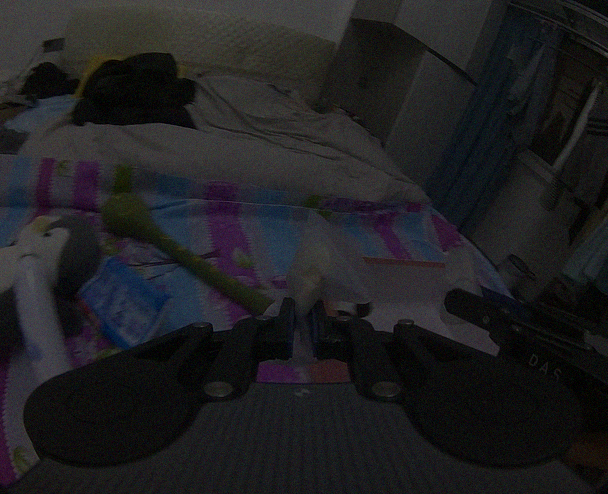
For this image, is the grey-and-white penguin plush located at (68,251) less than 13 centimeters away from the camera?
no

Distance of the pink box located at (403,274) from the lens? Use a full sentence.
The camera sees the pink box located at (403,274) at a depth of 52.2 centimeters.

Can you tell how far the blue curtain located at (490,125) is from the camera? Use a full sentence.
The range from the camera to the blue curtain located at (490,125) is 184.1 centimeters.

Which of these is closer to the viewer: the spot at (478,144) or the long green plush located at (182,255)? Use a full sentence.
Of the spot at (478,144) and the long green plush located at (182,255), nearest the camera position is the long green plush located at (182,255).

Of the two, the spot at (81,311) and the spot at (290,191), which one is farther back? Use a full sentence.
Looking at the spot at (81,311) and the spot at (290,191), the one further back is the spot at (290,191).

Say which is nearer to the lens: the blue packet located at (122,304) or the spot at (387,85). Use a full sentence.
The nearer to the camera, of the blue packet located at (122,304) and the spot at (387,85), is the blue packet located at (122,304).

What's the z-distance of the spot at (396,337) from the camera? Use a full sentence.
The camera's distance to the spot at (396,337) comes out to 8.7 centimeters.

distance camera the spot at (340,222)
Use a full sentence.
The estimated depth of the spot at (340,222) from the camera is 73.8 centimeters.

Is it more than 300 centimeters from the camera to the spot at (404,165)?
no

